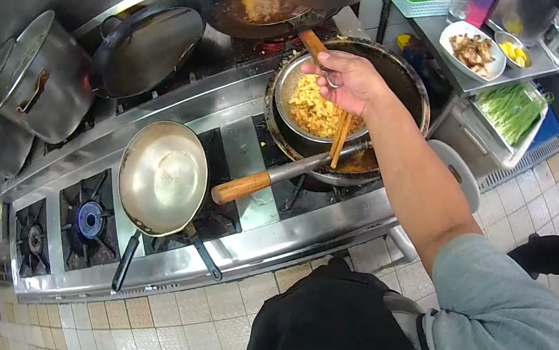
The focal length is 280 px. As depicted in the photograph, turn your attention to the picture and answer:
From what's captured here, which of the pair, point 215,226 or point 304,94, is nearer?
point 304,94

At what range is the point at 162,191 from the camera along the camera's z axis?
2.270 ft

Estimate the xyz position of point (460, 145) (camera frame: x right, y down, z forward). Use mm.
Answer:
(712, -112, 921)

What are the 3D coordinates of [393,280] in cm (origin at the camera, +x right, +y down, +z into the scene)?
(56.0, 53.6, 123.3)

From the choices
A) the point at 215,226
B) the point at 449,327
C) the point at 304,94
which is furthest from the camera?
the point at 215,226

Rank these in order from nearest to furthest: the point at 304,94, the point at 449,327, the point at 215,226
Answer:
the point at 449,327 → the point at 304,94 → the point at 215,226

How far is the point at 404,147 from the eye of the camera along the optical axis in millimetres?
355

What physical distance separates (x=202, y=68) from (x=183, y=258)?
51.5 cm

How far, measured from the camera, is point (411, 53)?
0.977m

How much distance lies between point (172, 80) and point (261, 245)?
510 millimetres

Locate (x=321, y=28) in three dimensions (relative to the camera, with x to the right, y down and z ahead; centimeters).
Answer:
(11.1, -40.8, 69.2)

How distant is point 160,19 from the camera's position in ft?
2.333

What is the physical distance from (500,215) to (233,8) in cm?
168.6

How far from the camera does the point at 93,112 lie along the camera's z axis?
0.718 metres

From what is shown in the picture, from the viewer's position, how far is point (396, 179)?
367 mm

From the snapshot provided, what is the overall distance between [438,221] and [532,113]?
0.900m

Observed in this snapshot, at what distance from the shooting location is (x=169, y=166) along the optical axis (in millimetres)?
700

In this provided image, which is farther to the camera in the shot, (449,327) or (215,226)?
(215,226)

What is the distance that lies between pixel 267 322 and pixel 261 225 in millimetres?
284

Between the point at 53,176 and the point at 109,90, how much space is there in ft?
1.353

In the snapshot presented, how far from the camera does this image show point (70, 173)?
761mm

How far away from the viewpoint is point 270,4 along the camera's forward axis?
653 millimetres
